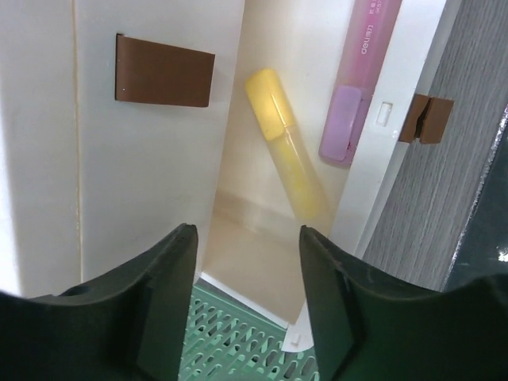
- If paint floods the photo upward from the bottom, does the pink-capped marker tube at (x=375, y=16) stay clear of it longer than the yellow-capped highlighter at (x=265, y=93)?
= yes
- Using top-left origin pixel coordinates, which of the pink-capped marker tube at (x=375, y=16) or the yellow-capped highlighter at (x=265, y=93) has the maximum vertical coordinate?
= the yellow-capped highlighter
- If the column index for the pink-capped marker tube at (x=375, y=16) were accidentally copied from the yellow-capped highlighter at (x=265, y=93), would it be too large or too small, with columns numbered left to right?
= too small
